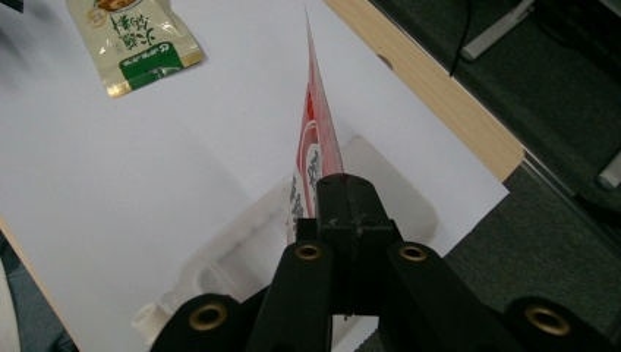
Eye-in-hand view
Locate the container and estimate the distance from the camera (cm).
=> (242, 257), 36 cm
How far off is the white cap @ (150, 319) from whoever took this picture in cm? Round it.
=> Approx. 19 cm
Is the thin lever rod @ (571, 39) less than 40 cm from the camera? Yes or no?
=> No thin lever rod in this image
